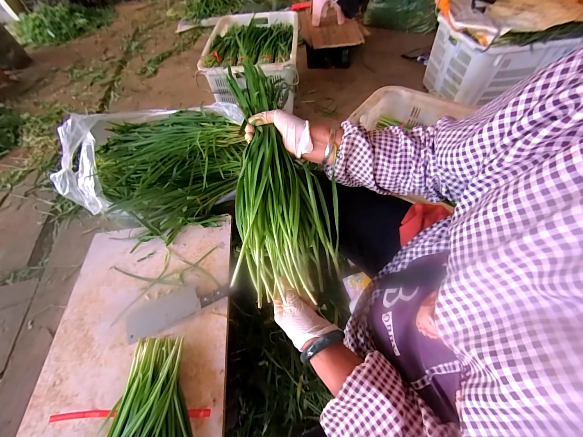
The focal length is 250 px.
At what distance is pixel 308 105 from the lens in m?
1.627

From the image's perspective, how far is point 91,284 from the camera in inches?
24.68

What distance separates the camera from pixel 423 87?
165.7 cm

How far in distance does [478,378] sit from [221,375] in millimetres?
453

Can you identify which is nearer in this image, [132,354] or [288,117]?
[288,117]

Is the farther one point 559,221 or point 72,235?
point 72,235

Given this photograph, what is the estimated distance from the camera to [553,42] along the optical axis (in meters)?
1.082

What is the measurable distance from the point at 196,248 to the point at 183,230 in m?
0.077

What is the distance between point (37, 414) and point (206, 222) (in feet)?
1.662

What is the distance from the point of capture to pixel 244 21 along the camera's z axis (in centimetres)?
155.8

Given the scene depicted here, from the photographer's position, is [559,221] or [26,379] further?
[26,379]

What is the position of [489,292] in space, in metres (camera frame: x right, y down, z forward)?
(0.170, 0.063, 0.211)

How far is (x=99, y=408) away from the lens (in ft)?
1.582

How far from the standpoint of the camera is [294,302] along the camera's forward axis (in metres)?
0.373

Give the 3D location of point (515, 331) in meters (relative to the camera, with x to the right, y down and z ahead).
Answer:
(0.171, 0.087, 0.188)

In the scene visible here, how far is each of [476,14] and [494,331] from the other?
158.5 cm

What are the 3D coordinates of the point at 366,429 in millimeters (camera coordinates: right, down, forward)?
(84, 235, 274)

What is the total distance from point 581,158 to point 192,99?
2.022 meters

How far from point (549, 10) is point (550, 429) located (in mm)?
1680

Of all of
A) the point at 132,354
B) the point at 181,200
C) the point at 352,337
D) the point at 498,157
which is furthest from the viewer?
the point at 181,200

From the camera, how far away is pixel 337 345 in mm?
340

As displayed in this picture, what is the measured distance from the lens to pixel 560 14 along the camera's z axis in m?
1.032

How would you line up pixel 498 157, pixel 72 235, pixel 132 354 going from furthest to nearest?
pixel 72 235 > pixel 132 354 > pixel 498 157
